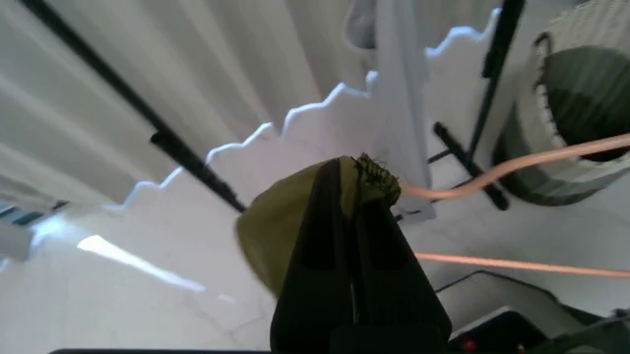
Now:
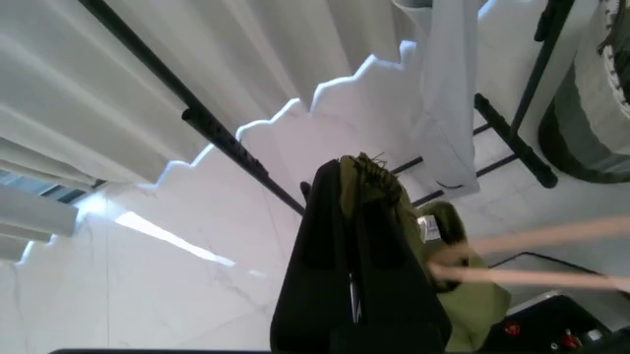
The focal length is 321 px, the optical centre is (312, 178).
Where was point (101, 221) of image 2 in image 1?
[61, 245]
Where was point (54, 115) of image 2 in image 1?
[16, 134]
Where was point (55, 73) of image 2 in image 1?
[20, 92]
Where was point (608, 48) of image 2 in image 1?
[542, 87]
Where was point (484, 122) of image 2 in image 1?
[444, 148]
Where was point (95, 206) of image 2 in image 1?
[55, 228]
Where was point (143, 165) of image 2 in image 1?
[109, 187]
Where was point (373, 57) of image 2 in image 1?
[342, 85]
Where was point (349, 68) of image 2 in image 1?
[319, 95]
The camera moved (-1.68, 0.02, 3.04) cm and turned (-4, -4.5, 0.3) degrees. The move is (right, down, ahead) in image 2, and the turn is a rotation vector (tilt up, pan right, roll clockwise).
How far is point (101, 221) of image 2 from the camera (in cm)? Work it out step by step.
Same point in image 1: (61, 245)
Lens distortion: small
Without the rotation = (61, 245) rotated by (4, 4.5, -0.3) degrees = (102, 220)
Disparity in x = 102 − 101 = 1 px, too small to triangulate
Depth by eye ≈ 152.7 cm
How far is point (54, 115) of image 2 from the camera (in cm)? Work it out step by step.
Same point in image 1: (16, 134)
Lens distortion: small
Without the rotation = (16, 134) rotated by (4, 4.5, -0.3) degrees = (56, 116)
Disparity in x = 56 − 54 = 2 px, too small to triangulate
Depth by eye ≈ 108.5 cm
